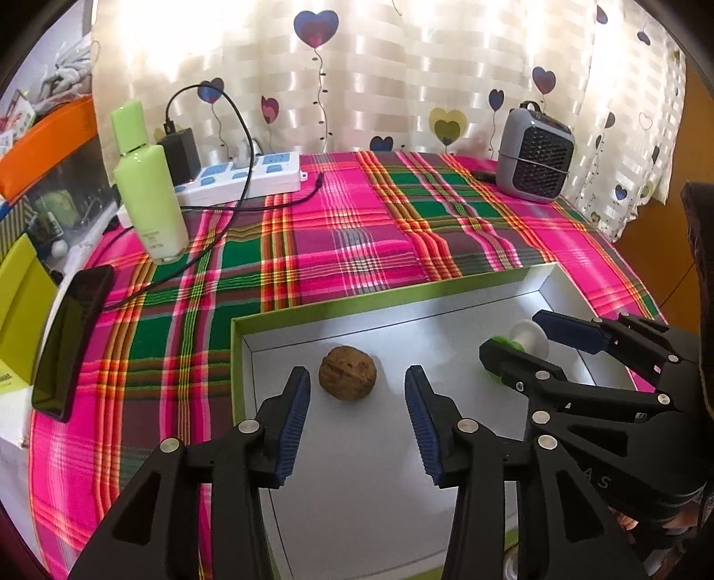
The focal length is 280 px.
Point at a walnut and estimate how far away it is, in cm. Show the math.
Position in the image: (347, 373)
Edges: (322, 361), (373, 387)
Size in pixels = √((373 - 322)² + (387 - 361)²) = 57 px
Actual size ≈ 2.9 cm
Depth = focal length × actual size / size in pixels = 280 × 2.9 / 57 = 14.2 cm
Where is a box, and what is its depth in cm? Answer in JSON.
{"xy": [313, 315], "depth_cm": 14.8}
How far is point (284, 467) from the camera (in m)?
0.069
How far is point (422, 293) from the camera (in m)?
0.159
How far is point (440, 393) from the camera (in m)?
0.148
